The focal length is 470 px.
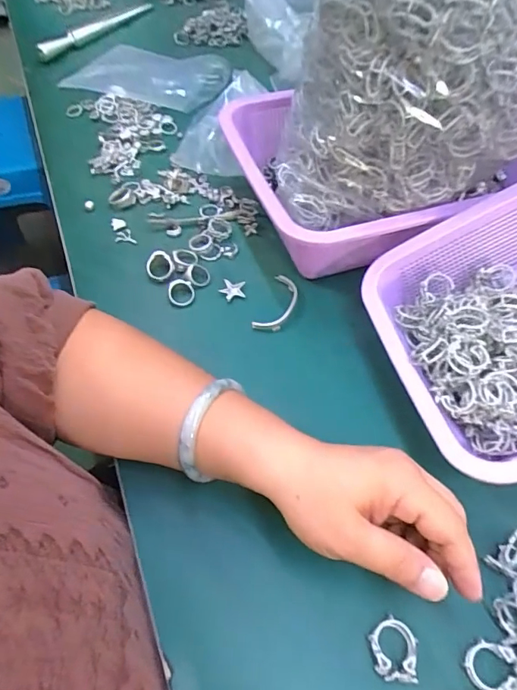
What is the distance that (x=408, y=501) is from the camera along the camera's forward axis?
239 millimetres

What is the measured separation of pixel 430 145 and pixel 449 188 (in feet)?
0.156

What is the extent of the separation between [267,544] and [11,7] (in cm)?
90.4

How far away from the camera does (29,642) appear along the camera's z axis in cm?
18.2

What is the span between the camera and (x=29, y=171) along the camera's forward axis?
2.962 feet

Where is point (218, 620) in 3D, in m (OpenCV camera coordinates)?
(-0.024, 0.167, 0.285)

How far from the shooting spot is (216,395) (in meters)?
0.293

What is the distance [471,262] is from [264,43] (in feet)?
1.599

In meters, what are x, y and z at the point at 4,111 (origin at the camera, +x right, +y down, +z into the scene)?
(-0.519, -0.477, 0.960)

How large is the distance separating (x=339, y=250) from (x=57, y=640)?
0.319 metres

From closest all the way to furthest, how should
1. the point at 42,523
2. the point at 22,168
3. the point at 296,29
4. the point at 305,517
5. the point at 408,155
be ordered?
the point at 42,523, the point at 305,517, the point at 408,155, the point at 296,29, the point at 22,168

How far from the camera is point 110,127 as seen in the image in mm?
568

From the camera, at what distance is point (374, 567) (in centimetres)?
24.0

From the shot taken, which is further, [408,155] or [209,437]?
[408,155]

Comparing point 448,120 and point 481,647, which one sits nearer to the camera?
point 481,647

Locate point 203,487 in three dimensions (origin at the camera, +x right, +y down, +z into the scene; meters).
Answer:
(-0.038, 0.098, 0.323)

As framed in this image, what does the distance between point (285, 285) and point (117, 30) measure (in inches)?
20.76

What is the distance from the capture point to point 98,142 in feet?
1.796

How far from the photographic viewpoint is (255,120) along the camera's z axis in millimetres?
483

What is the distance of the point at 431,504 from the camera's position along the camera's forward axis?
0.795 ft

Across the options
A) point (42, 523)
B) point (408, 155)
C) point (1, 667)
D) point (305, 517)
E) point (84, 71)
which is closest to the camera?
point (1, 667)

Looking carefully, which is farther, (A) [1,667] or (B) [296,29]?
(B) [296,29]

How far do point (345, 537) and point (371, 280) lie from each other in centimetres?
20.7
